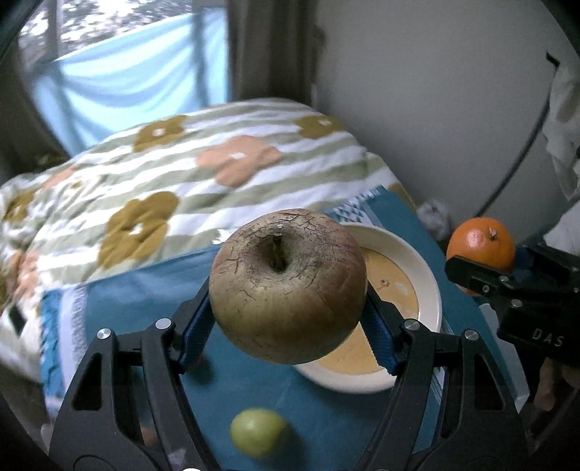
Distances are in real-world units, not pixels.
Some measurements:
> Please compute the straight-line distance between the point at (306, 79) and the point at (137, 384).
About 147.4cm, straight-line.
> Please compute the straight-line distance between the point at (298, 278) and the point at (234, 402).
About 18.9cm, straight-line.
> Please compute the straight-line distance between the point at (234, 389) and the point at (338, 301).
About 18.5cm, straight-line.
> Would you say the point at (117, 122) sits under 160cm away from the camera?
Yes
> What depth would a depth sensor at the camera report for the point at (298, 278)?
7.3cm from the camera.
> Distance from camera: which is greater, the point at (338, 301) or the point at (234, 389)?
The point at (234, 389) is the more distant one.
